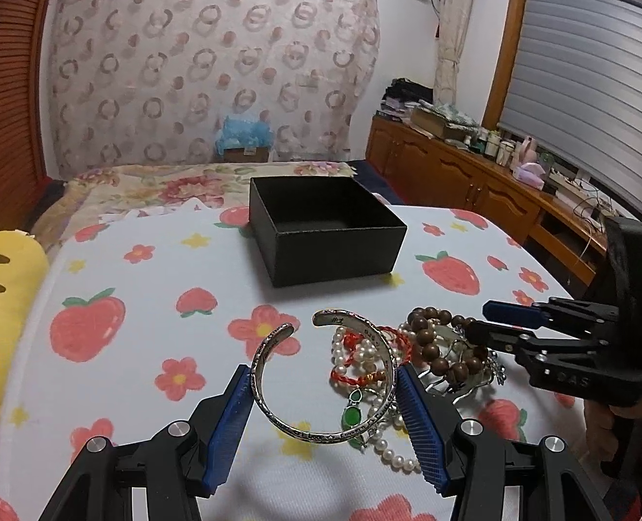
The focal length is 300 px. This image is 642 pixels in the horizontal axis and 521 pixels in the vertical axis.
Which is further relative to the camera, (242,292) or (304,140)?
(304,140)

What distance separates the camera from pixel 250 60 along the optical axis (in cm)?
165.3

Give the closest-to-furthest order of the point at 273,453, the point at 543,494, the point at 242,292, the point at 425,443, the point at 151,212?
the point at 543,494 < the point at 425,443 < the point at 273,453 < the point at 242,292 < the point at 151,212

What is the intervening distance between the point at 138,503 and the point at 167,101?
2.118 metres

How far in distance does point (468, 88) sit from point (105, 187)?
7.542 feet

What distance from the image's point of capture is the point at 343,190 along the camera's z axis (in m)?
0.370

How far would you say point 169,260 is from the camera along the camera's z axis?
10.93 inches

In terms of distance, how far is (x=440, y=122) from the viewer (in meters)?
1.580

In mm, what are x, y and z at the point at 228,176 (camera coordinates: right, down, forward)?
(-395, -368, 1217)

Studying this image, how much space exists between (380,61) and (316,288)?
2.318 meters

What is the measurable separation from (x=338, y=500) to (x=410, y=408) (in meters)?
0.092

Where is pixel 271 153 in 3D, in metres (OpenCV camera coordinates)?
(-0.366, -0.795, 2.097)

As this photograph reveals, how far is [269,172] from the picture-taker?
1302 mm

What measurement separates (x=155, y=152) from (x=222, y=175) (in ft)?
3.192

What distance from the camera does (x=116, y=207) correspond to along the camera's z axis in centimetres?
88.3

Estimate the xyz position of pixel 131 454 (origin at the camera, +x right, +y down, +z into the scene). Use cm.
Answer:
(-5.6, 5.4, 6.0)

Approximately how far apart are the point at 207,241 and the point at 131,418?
20.7cm

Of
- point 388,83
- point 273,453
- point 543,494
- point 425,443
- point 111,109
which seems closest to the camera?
point 543,494

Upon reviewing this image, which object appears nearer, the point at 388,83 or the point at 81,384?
the point at 81,384

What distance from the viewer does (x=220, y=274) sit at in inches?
10.64

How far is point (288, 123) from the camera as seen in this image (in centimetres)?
201.0

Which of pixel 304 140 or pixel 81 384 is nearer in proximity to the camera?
pixel 81 384

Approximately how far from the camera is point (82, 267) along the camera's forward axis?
0.810 feet
